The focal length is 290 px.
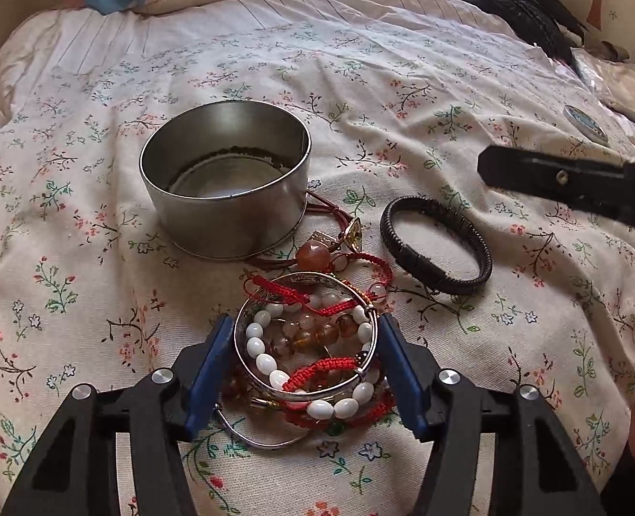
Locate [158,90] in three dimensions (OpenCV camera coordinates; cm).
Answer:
(-18.1, -19.2, 26.0)

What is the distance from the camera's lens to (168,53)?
355 millimetres

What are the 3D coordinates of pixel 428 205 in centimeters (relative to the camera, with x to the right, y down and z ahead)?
(7.7, -3.6, 19.1)

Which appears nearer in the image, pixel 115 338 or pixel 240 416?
pixel 240 416

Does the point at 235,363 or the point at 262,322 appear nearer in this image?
the point at 235,363

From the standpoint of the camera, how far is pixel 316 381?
11.1 cm

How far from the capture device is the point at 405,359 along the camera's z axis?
8.8 centimetres

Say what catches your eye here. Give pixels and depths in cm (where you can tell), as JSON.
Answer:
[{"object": "small round lid", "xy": [586, 123]}, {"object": "black braided bracelet", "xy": [438, 247]}, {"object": "round open metal tin", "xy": [225, 183], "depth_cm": 19.0}, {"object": "bedspread", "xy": [115, 269], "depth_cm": 15.8}, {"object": "silver bangle", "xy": [305, 340]}]

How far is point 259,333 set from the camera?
13.0 centimetres

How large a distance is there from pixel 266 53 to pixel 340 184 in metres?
0.266

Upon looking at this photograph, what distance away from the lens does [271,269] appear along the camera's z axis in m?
0.162

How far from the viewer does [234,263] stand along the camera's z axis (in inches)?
6.40

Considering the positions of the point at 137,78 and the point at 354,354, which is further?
the point at 137,78

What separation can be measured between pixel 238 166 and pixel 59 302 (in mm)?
163

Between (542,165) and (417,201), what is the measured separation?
11.0cm

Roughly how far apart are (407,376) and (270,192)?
0.322 ft

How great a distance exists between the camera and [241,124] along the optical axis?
0.184 meters

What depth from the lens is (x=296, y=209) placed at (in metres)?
0.165
